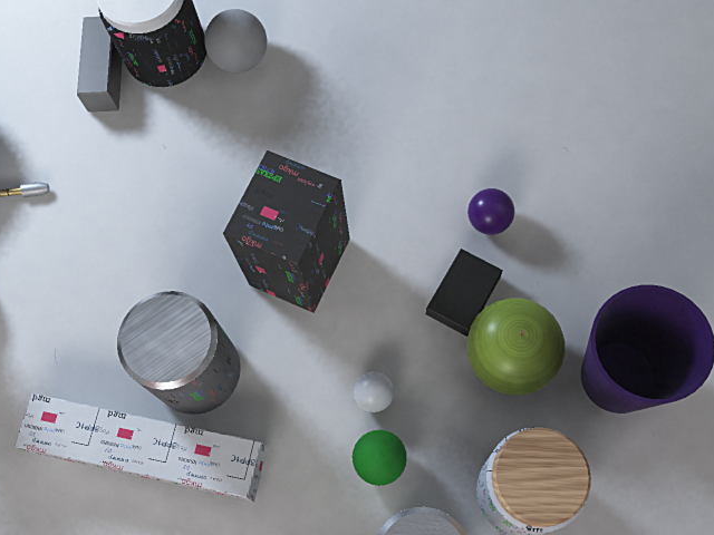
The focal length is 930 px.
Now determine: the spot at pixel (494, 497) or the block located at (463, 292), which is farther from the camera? The block located at (463, 292) sits farther back.
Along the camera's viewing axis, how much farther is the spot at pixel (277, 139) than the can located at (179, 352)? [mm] By about 175 mm.
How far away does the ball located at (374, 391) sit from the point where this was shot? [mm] Depth: 730 mm.
